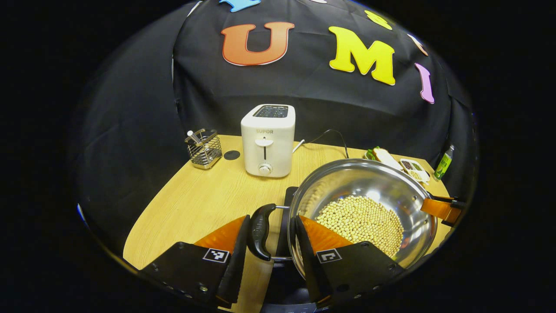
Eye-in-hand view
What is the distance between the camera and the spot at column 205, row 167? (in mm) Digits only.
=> 343
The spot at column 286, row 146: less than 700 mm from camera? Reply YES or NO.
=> YES
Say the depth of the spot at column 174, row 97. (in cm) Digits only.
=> 45.8
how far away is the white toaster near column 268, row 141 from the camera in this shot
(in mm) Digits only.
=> 273
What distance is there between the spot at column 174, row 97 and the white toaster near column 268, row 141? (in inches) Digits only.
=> 23.0
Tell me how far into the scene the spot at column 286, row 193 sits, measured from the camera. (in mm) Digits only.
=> 253
